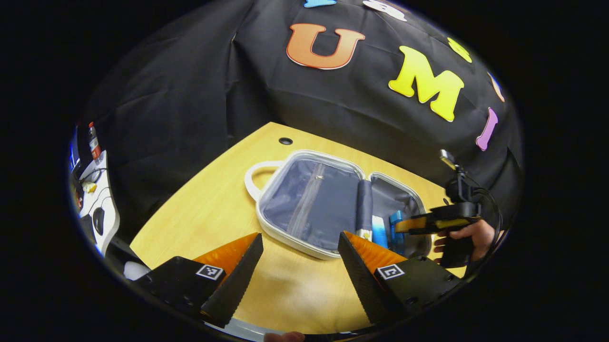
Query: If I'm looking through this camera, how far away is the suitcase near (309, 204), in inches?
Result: 11.7
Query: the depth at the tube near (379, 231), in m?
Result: 0.293
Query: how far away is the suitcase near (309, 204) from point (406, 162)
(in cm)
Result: 57.6
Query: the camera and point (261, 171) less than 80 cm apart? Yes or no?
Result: yes
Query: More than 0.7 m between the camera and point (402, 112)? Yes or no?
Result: no
